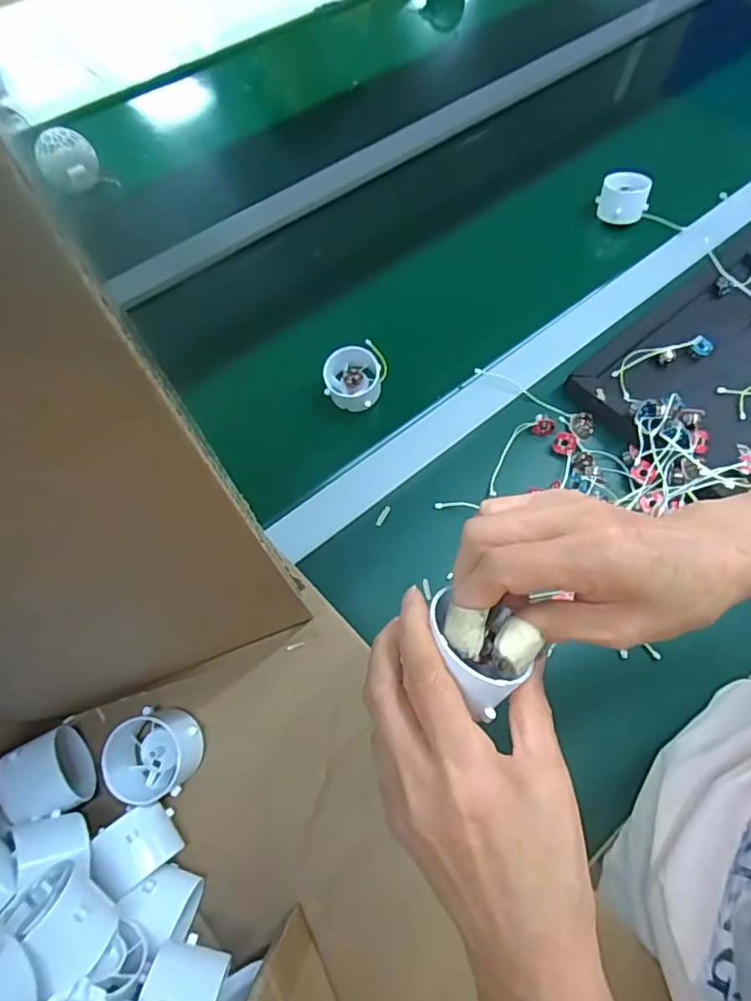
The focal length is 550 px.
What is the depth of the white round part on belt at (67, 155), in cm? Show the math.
Endpoints: (68, 127), (68, 193)
Real size ≈ 7.6 cm
Size in the image = 193 - 127 = 66 px
Distance from the camera = focal length * real size / size in the image = 550 * 7.6 / 66 = 63.3 cm
